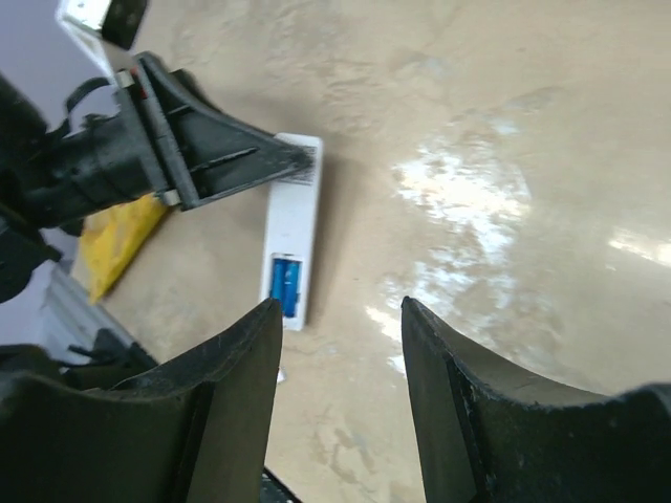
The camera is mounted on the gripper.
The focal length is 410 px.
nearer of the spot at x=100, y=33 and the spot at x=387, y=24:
the spot at x=100, y=33
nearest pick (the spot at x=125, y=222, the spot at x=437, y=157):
the spot at x=437, y=157
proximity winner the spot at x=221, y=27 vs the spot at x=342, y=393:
the spot at x=342, y=393
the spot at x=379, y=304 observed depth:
0.300 m
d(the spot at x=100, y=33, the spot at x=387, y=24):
0.203 m
